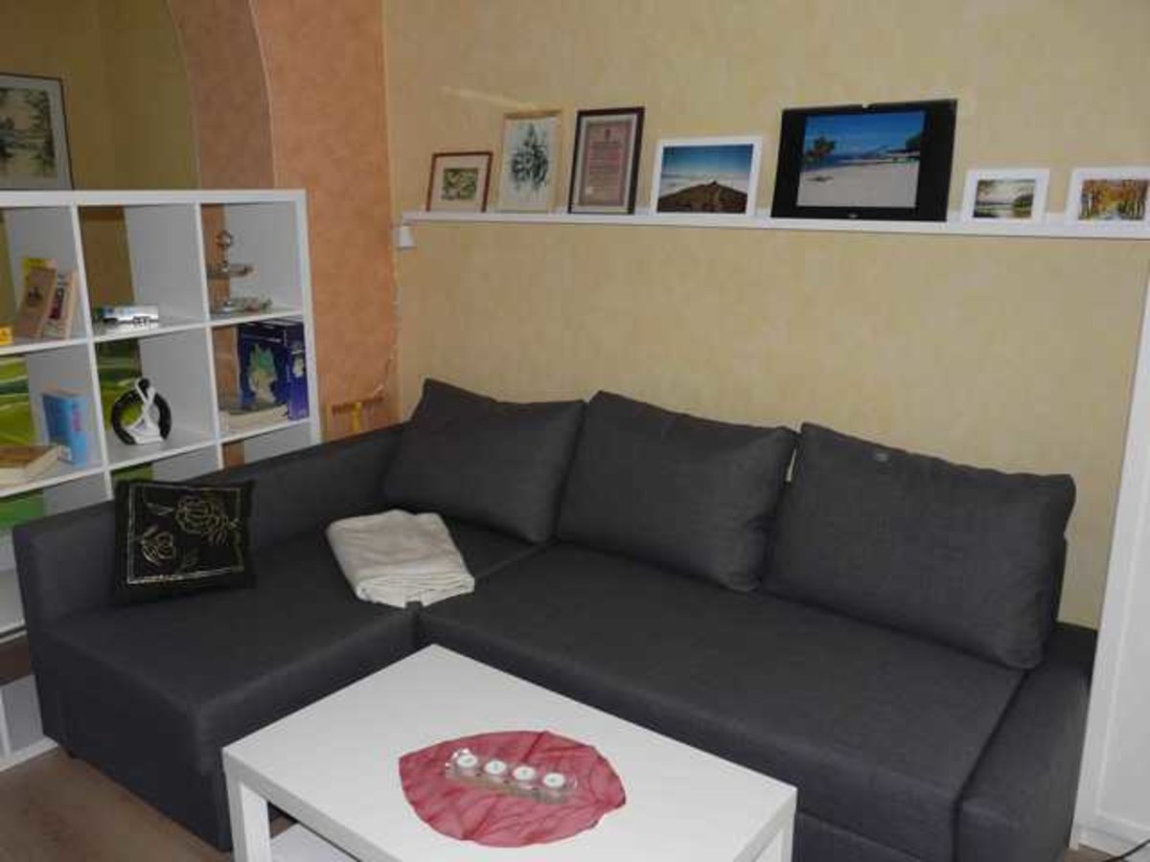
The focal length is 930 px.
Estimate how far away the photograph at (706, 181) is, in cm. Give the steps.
Edges: (653, 176), (758, 176)
Real span ≈ 29.8 cm
Span in the image = 758 − 653 = 105 px
Depth = focal length × real span ÷ span in the image = 930 × 29.8 ÷ 105 = 263.9 cm
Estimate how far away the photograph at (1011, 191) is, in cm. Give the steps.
Edges: (963, 193), (1047, 193)
Real span ≈ 19.8 cm
Span in the image = 1047 − 963 = 84 px
Depth = focal length × real span ÷ span in the image = 930 × 19.8 ÷ 84 = 219.2 cm
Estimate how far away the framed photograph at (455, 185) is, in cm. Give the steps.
Edges: (428, 180), (490, 180)
Real span ≈ 21.2 cm
Span in the image = 490 − 428 = 62 px
Depth = focal length × real span ÷ span in the image = 930 × 21.2 ÷ 62 = 318.0 cm
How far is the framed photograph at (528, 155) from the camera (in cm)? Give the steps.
Edges: (531, 111), (524, 213)
Real span ≈ 32.9 cm
Span in the image = √((531 − 524)² + (213 − 111)²) = 102 px
Depth = focal length × real span ÷ span in the image = 930 × 32.9 ÷ 102 = 300.0 cm
